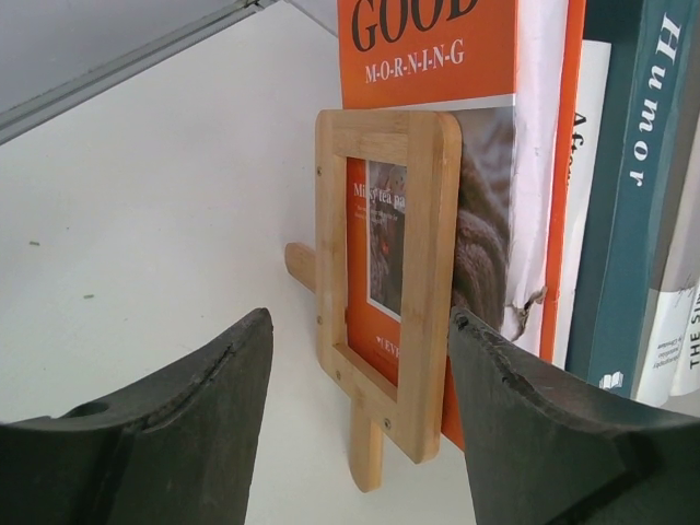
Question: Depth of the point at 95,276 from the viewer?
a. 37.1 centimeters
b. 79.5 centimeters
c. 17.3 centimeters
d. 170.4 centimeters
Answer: a

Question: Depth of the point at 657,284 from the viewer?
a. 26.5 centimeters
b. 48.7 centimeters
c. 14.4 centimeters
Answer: a

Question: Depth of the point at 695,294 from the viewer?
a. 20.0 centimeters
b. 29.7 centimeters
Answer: b

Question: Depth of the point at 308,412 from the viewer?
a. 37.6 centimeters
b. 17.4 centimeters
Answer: a

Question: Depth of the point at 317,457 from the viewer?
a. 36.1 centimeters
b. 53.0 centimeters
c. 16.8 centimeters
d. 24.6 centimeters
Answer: a

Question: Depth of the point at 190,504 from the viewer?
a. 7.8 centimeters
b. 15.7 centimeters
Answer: a

